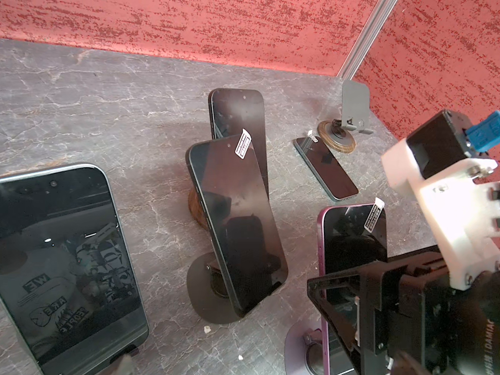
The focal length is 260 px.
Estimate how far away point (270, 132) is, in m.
0.509
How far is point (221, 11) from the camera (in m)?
0.534
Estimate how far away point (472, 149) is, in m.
0.144
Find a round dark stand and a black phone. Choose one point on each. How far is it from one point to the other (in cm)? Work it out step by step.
Round dark stand: pixel (208, 297), depth ~ 28.7 cm
Black phone: pixel (225, 176), depth ~ 23.1 cm
Offset in the image plane ~ 11.9 cm
Depth offset = 28.7 - 23.1 = 5.6 cm
Total distance = sqrt(offset in the image plane**2 + depth offset**2) = sqrt(11.9**2 + 5.6**2) = 13.2 cm
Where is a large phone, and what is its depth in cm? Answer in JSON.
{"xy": [39, 224], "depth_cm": 15.1}
